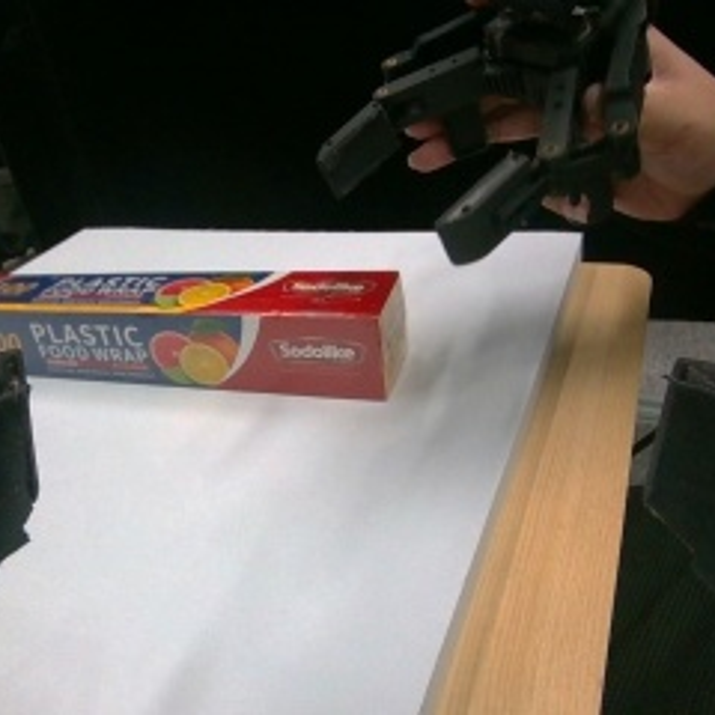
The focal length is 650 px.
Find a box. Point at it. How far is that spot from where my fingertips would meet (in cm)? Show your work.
Where the fingertips would meet: at (335, 400), depth ≈ 11.4 cm
Box: at (296, 335), depth ≈ 34.3 cm
Forward = object depth - fingertip depth = 34.3 - 11.4 = 22.9 cm
Right of the fingertips ≈ -0.1 cm
Down from the fingertips ≈ -2.0 cm
Distance = √(forward² + right² + down²) = √(22.9² + (-0.1)² + (-2.0)²) = 23.0 cm
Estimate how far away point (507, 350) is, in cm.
36.8
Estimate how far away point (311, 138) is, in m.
1.125
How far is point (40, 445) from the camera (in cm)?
36.8
